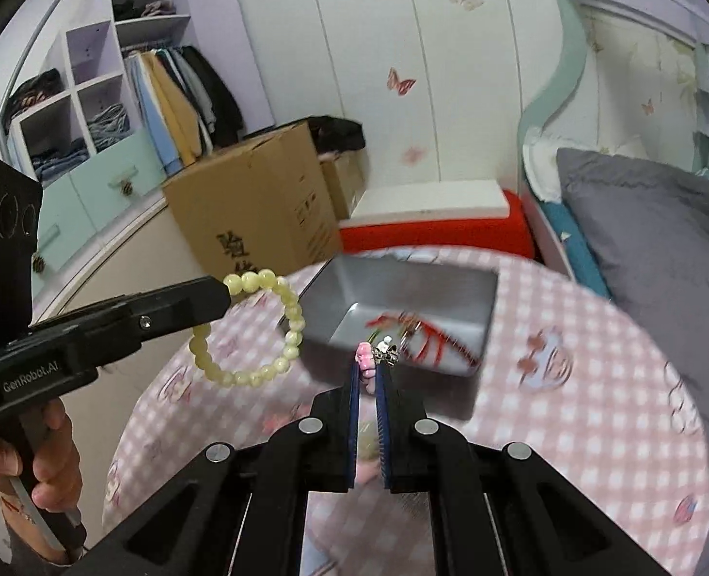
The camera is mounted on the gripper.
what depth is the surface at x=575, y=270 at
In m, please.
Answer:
Roughly 0.645 m
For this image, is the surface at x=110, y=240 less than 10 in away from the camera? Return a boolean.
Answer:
False
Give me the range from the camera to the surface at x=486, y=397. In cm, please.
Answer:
Roughly 19.6 cm
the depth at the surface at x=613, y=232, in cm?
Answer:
Roughly 57.8 cm
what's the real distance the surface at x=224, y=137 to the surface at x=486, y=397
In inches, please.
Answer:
Roughly 53.6 in
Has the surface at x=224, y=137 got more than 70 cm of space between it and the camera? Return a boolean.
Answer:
True
